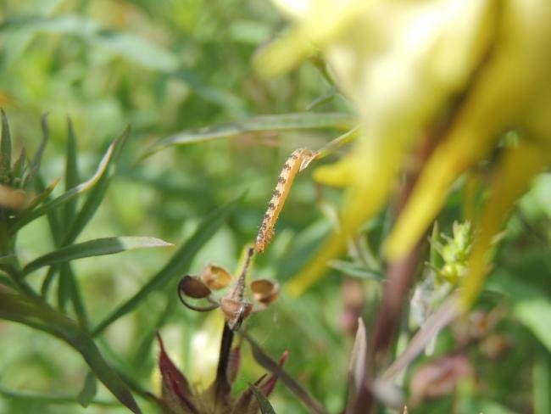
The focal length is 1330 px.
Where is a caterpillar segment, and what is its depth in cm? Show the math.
Position in the image: (281, 194)
Edges: (256, 250), (303, 148)
Size in pixels = √((303 − 256)² + (250 − 148)²) = 112 px
True size ≈ 1.5 cm
Distance = focal length × true size / size in pixels = 1330 × 1.5 / 112 = 17.8 cm
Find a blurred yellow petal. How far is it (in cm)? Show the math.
Position in the image: (356, 205)
Edges: (297, 295), (395, 142)
Size in pixels = √((395 − 297)² + (295 − 142)²) = 182 px
True size ≈ 1.9 cm
Distance = focal length × true size / size in pixels = 1330 × 1.9 / 182 = 13.9 cm
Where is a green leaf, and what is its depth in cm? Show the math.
Position in the image: (257, 127)
Edges: (143, 156), (353, 117)
Size in pixels = √((353 − 143)² + (156 − 117)²) = 214 px
True size ≈ 3.4 cm
Distance = focal length × true size / size in pixels = 1330 × 3.4 / 214 = 21.1 cm
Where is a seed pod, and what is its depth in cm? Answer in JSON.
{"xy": [235, 311], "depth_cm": 18.6}
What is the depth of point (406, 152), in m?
0.14
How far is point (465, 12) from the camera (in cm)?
13.4
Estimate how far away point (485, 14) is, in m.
0.14
